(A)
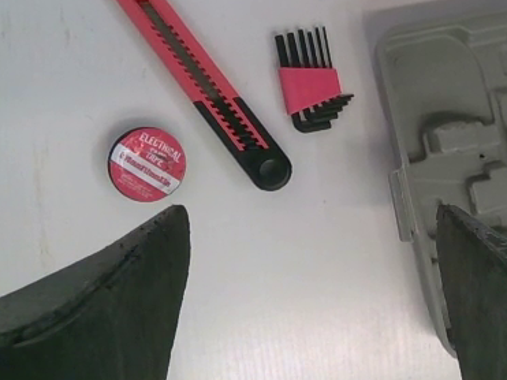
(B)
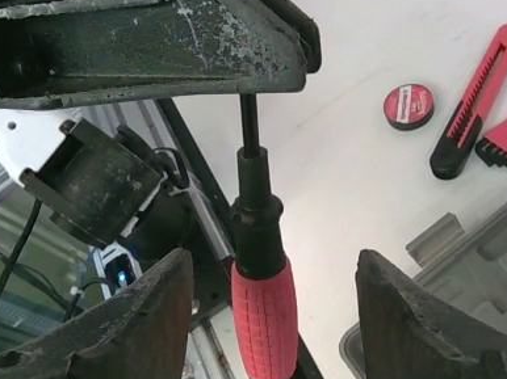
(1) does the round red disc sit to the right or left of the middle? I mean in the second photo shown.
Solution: Right.
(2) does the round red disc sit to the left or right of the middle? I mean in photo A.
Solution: Left.
